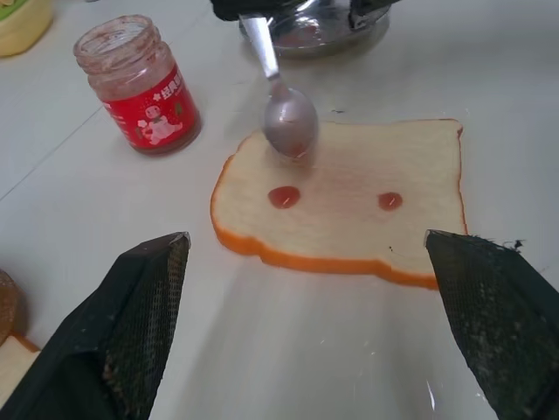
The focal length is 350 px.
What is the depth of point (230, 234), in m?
0.186
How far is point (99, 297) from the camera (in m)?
0.065
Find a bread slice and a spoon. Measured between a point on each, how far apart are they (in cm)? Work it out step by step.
Bread slice: at (350, 206), depth ~ 18.7 cm
Spoon: at (283, 114), depth ~ 17.6 cm
Gap across the image ~ 5.9 cm
Depth gap = 18.7 - 17.6 = 1.1 cm
Distance = sqrt(gap across the image**2 + depth gap**2) = sqrt(5.9**2 + 1.1**2) = 6.0 cm
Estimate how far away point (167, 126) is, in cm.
24.1
